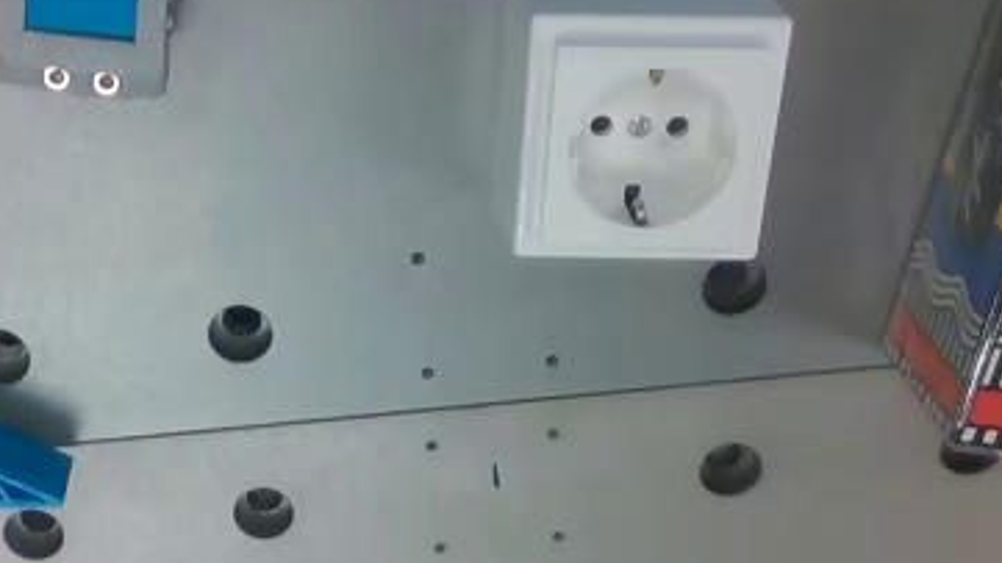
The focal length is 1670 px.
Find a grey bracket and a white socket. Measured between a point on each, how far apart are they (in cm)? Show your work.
Grey bracket: at (59, 62), depth ~ 40.3 cm
White socket: at (645, 73), depth ~ 40.3 cm
Gap in the image plane ~ 14.1 cm
Depth gap = 40.3 - 40.3 = 0.0 cm
Straight-line distance = sqrt(gap in the image plane**2 + depth gap**2) = sqrt(14.1**2 + 0.0**2) = 14.1 cm
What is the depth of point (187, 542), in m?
0.512
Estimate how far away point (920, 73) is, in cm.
44.7
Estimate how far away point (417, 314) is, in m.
0.478
